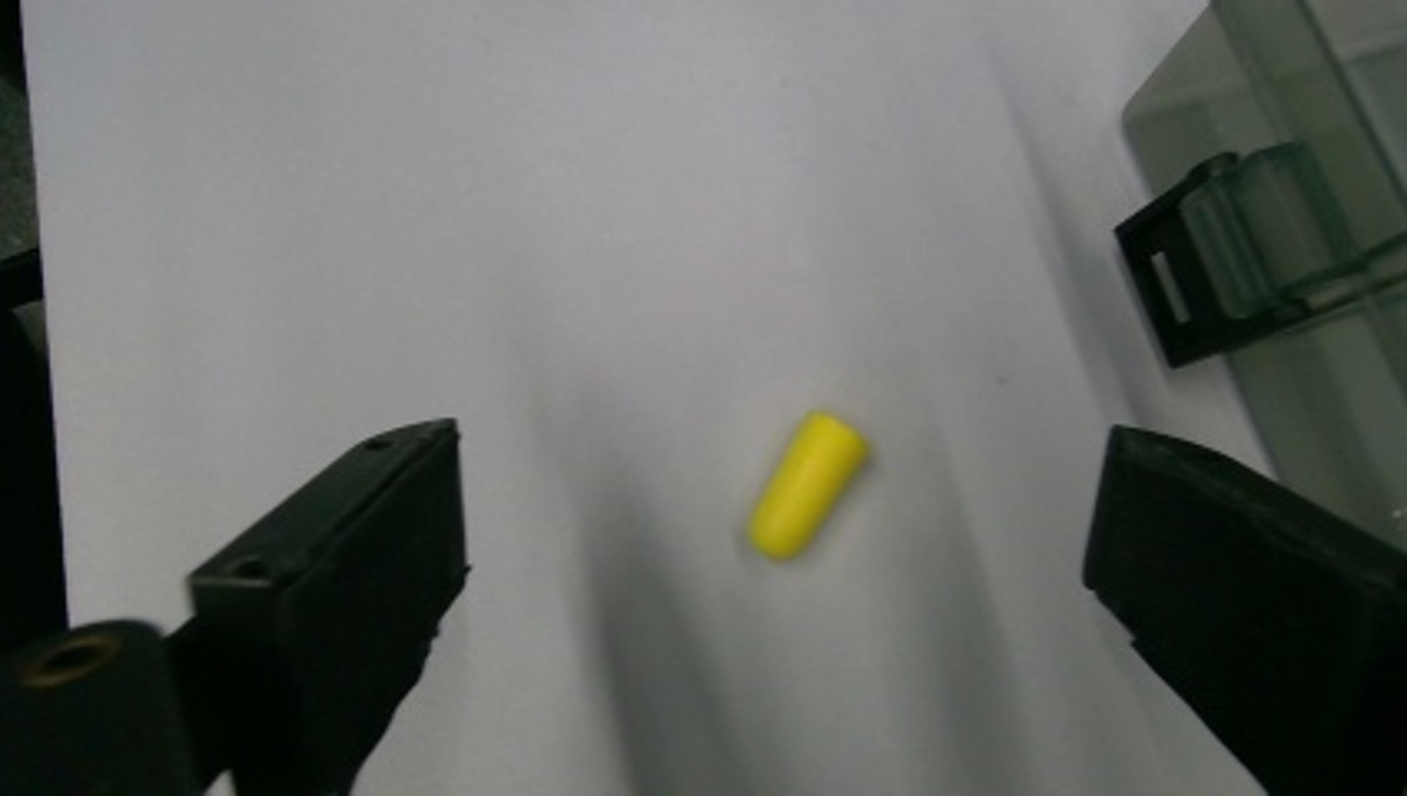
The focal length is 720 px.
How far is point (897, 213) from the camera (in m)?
0.14
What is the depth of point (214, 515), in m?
0.13
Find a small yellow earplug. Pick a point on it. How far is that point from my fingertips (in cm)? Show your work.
Where the fingertips would meet: pixel (759, 439), depth ≈ 11.2 cm
Small yellow earplug: pixel (827, 449), depth ≈ 11.7 cm
Forward = object depth - fingertip depth = 11.7 - 11.2 = 0.5 cm
Right of the fingertips ≈ 1.2 cm
Down from the fingertips ≈ 0.2 cm
Straight-line distance = √(forward² + right² + down²) = √(0.5² + 1.2² + 0.2²) = 1.3 cm
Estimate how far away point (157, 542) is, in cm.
13.2
